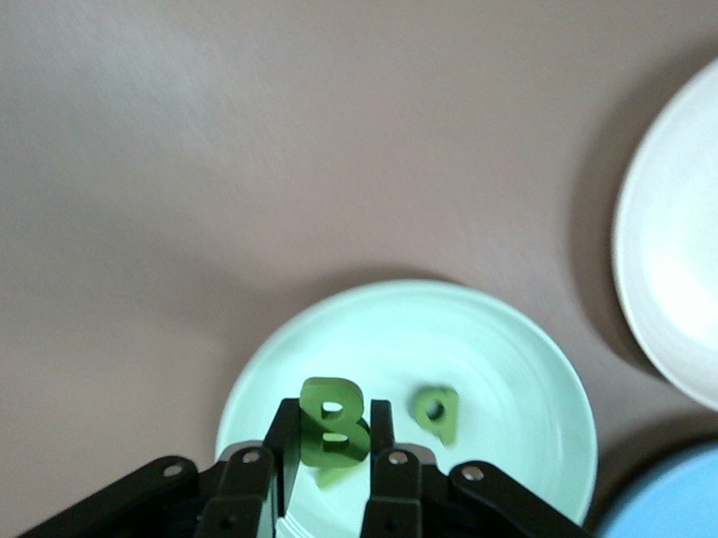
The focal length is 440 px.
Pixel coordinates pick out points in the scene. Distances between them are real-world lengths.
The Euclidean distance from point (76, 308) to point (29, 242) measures 0.04m.
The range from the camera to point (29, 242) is 0.22m.
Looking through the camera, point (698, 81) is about 0.21m away.
